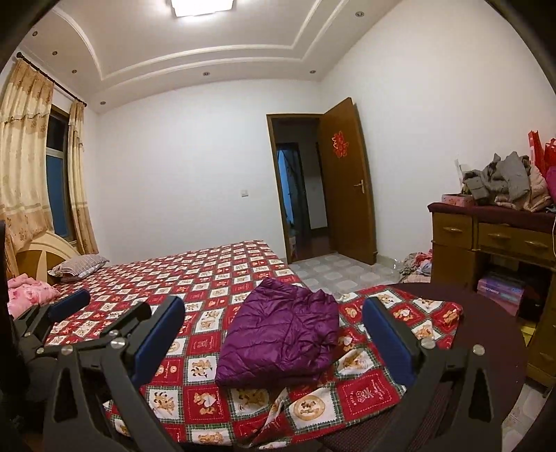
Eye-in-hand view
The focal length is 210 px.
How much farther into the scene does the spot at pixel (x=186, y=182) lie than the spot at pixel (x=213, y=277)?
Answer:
The additional distance from the camera to the spot at pixel (x=186, y=182), beyond the spot at pixel (x=213, y=277), is 1.38 m.
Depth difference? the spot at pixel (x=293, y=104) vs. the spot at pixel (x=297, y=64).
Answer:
Relative to the camera, the spot at pixel (x=293, y=104) is deeper than the spot at pixel (x=297, y=64) by 0.47 m.
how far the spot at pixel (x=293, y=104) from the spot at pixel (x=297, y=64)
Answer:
The vector from the spot at pixel (x=293, y=104) to the spot at pixel (x=297, y=64) has a length of 0.61 m.
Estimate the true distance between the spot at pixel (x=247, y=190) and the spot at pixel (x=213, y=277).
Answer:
The direct distance between the spot at pixel (x=247, y=190) and the spot at pixel (x=213, y=277) works out to 1.78 m.
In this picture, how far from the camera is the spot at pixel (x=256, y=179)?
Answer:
Measured from the camera, the spot at pixel (x=256, y=179) is 2.61 m away.
